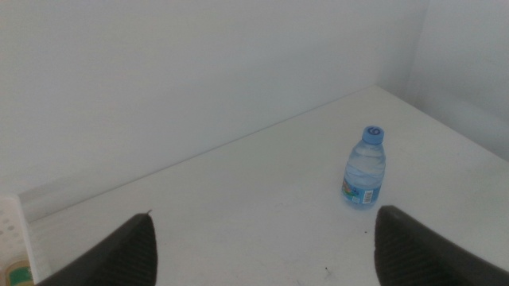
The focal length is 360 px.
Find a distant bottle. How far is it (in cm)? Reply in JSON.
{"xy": [365, 168], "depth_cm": 57.4}
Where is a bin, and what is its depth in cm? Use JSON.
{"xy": [12, 233], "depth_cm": 53.7}
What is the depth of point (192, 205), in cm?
67.2
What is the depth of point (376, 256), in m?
0.118
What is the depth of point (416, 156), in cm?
72.3
